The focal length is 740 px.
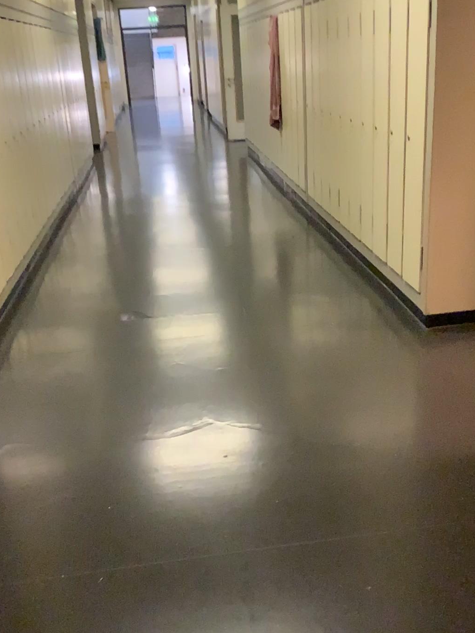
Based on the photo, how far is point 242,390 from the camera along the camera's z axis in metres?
3.38

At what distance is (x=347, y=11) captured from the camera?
15.8ft

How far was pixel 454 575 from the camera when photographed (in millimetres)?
2113

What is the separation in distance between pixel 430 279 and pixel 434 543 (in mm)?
1877

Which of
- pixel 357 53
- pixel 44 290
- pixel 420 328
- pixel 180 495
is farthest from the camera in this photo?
pixel 44 290

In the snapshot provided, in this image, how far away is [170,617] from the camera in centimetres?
204

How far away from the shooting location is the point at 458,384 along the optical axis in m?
3.28

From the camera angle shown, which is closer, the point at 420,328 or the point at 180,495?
the point at 180,495

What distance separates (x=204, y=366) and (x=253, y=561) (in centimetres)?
153

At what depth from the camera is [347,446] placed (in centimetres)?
285

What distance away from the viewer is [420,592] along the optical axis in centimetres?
206

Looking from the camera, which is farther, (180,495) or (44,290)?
(44,290)

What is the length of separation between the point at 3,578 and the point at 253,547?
0.77 meters

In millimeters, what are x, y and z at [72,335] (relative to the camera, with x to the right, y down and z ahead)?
(-937, 107, 4197)

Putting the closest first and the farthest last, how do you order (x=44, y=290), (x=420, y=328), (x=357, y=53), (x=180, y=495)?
(x=180, y=495) < (x=420, y=328) < (x=357, y=53) < (x=44, y=290)

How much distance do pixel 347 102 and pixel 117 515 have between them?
347cm

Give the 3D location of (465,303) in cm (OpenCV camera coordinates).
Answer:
(121, -7, 390)

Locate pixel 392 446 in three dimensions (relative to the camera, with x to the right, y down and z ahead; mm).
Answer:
(597, 501, 2821)

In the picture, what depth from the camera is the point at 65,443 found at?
3.03 m

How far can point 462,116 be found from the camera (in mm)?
3589

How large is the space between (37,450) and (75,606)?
998 millimetres

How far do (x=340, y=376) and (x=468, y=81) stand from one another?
1.55 m
